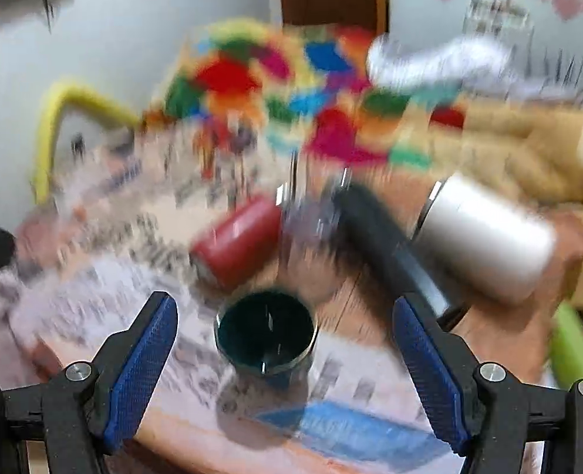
Work out whether point (x=8, y=179) or point (x=223, y=99) is the more distant one. Answer in JSON.
Answer: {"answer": "point (x=8, y=179)"}
Judging from the image, how far is point (x=438, y=157) from point (x=507, y=33), in cm? Answer in JSON.
Answer: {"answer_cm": 124.6}
What is the depth value of point (x=507, y=33), in cm? Answer in JSON.
Answer: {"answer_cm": 128.1}
